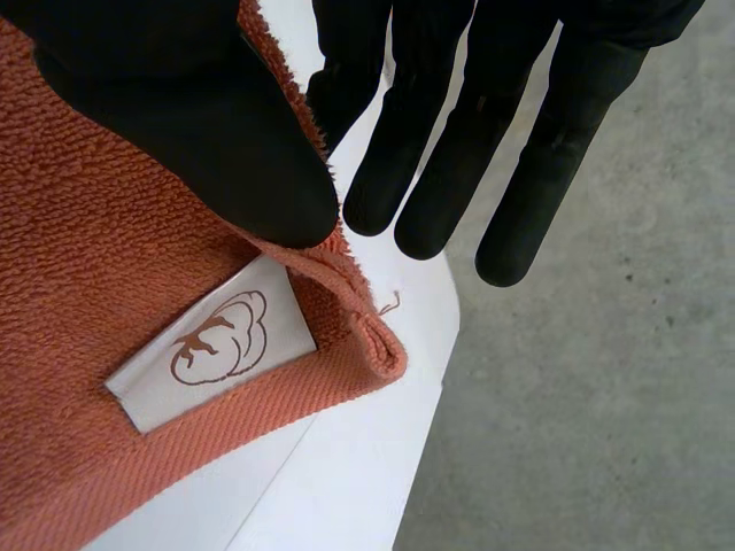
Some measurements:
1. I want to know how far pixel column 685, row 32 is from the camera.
I'd estimate 0.436 m.
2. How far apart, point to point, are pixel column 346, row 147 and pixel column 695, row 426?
roughly 0.573 m
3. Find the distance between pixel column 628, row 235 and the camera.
Roughly 0.523 m.
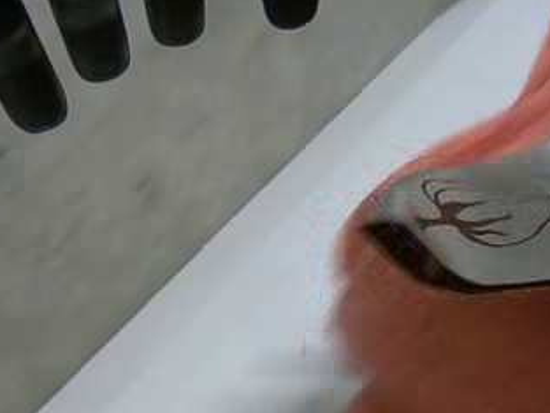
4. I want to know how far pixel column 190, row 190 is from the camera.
I'd estimate 0.636 m.
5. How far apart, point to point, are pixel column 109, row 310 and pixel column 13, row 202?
roughly 0.114 m
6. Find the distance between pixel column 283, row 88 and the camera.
Roughly 0.711 m.
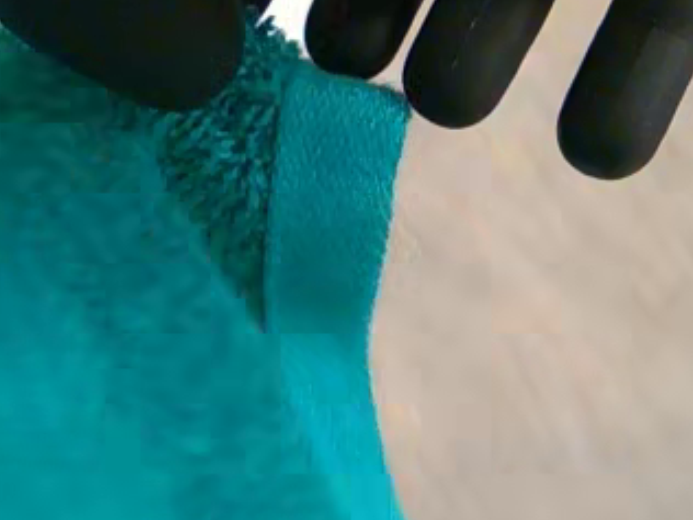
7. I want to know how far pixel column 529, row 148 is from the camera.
I'd estimate 0.698 m.
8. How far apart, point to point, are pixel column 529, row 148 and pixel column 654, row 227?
roughly 0.120 m
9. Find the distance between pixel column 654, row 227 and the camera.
Roughly 0.635 m.
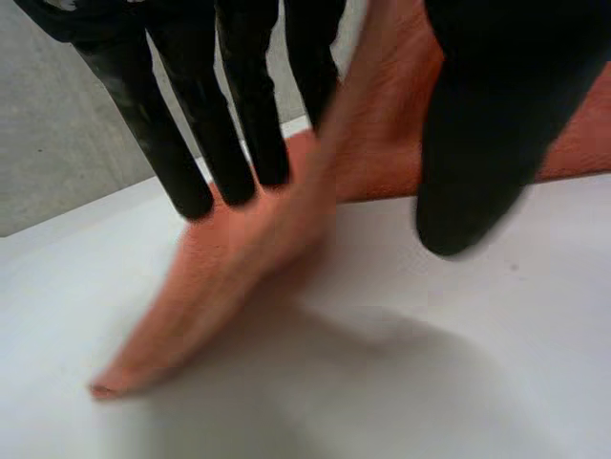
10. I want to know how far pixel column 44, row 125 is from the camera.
I'd estimate 0.500 m.
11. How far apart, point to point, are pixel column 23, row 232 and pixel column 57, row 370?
roughly 0.403 m
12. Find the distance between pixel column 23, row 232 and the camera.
Roughly 0.479 m.
